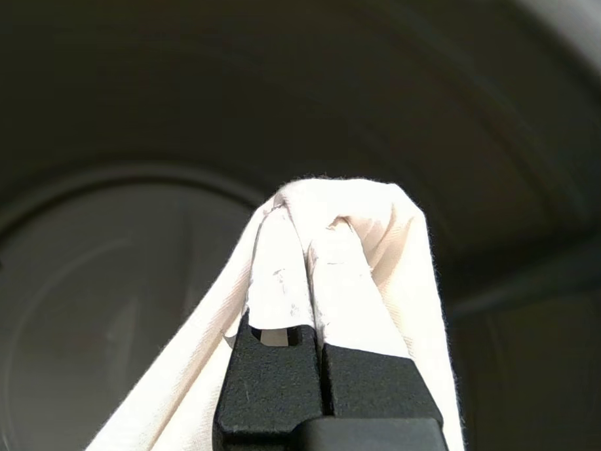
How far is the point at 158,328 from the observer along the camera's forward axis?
67.6 cm

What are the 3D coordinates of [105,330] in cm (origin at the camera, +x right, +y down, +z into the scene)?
(-30.9, 16.7, 65.7)

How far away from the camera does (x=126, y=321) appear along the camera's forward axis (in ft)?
2.190

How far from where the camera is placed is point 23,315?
2.018 feet

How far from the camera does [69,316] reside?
2.027 ft

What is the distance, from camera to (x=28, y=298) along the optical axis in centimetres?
61.8

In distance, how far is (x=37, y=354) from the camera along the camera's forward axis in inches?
24.39

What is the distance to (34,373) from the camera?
61.1cm

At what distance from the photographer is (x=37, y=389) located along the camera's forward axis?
2.026 ft

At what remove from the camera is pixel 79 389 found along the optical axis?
25.07 inches

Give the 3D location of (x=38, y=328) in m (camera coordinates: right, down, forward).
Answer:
(-0.397, 0.157, 0.619)
